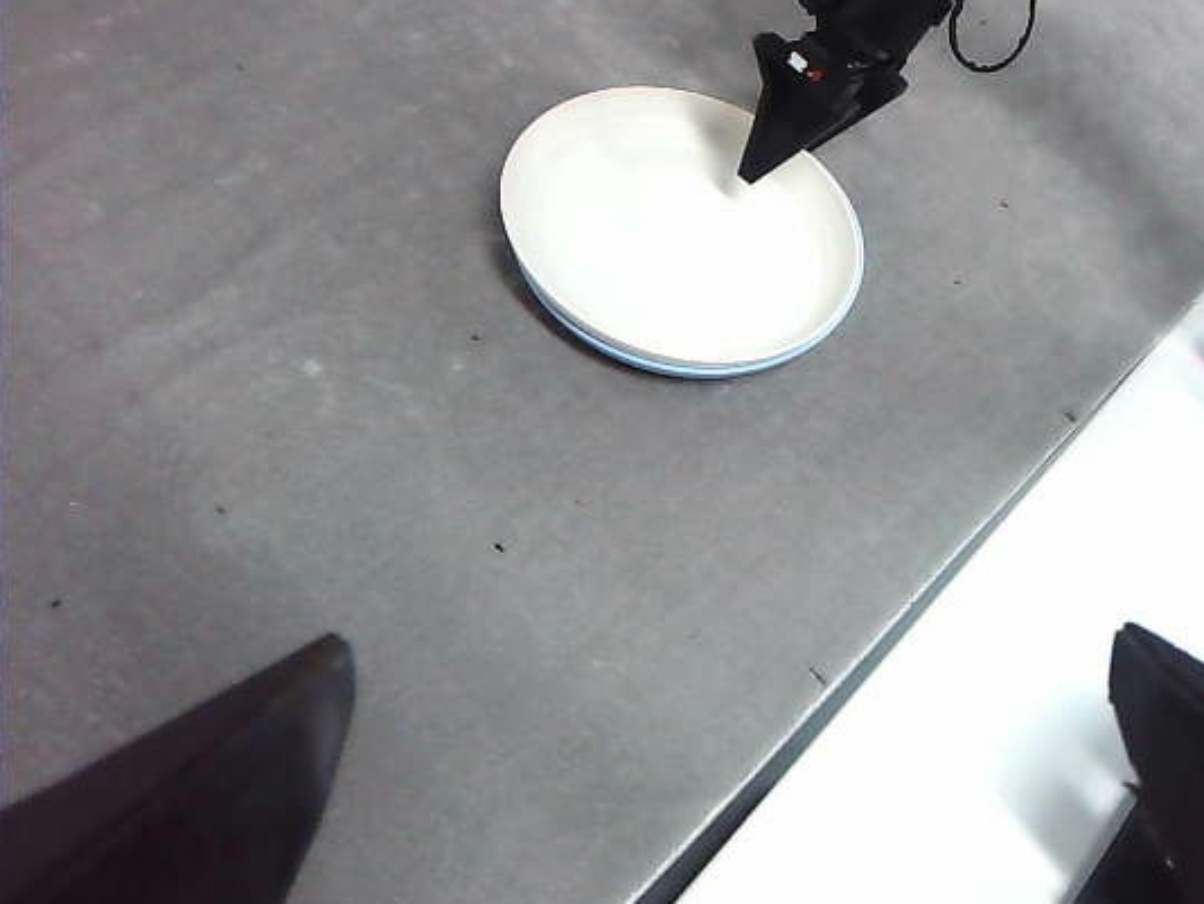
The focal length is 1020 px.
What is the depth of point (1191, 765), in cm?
10.1
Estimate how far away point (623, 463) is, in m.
0.51
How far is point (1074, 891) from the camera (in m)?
0.43
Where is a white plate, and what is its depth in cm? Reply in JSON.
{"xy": [686, 269], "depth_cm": 57.0}
